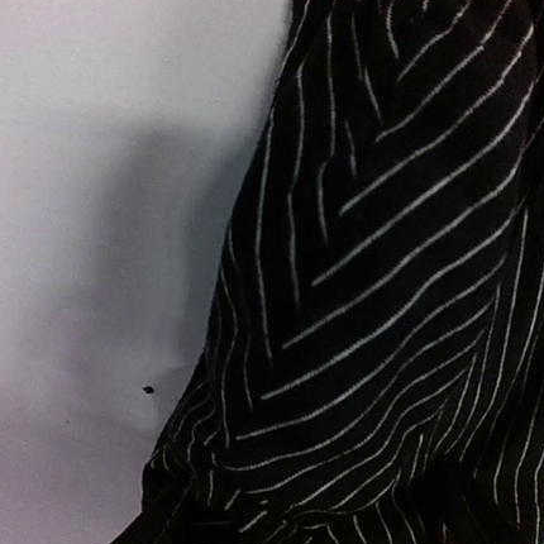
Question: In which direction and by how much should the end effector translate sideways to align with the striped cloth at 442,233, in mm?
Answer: 18mm to the right

